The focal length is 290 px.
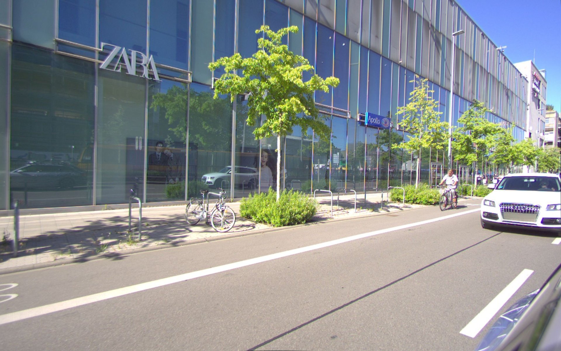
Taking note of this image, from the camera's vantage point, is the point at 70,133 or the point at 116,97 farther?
the point at 116,97

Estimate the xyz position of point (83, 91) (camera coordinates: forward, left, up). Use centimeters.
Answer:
(898, 599, 241)

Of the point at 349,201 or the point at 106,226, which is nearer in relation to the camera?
the point at 106,226

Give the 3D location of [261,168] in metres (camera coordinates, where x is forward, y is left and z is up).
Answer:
(14.72, 0.79, 0.20)

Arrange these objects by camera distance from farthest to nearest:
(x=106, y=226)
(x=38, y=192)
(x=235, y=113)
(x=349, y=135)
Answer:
(x=349, y=135), (x=235, y=113), (x=38, y=192), (x=106, y=226)

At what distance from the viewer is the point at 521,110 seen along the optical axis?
151 ft

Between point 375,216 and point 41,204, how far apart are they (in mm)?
10668

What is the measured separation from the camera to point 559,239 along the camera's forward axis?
689cm

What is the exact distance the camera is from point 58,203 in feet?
28.1

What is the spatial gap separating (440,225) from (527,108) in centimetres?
5596

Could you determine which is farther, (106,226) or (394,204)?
(394,204)

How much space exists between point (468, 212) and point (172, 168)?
32.2m

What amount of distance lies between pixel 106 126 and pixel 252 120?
5201 mm

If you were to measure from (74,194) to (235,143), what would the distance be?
593 centimetres

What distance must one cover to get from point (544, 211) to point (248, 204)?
7683mm

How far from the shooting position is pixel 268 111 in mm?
9347

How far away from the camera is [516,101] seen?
43.6 m

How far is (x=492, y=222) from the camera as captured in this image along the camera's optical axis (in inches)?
321

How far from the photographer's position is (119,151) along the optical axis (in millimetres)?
10609

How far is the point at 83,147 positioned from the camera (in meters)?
8.94

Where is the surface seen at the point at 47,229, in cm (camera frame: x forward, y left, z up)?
(666, 527, -127)

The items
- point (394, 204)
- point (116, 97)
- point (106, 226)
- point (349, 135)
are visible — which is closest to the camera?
point (106, 226)

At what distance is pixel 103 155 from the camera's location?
1028 cm
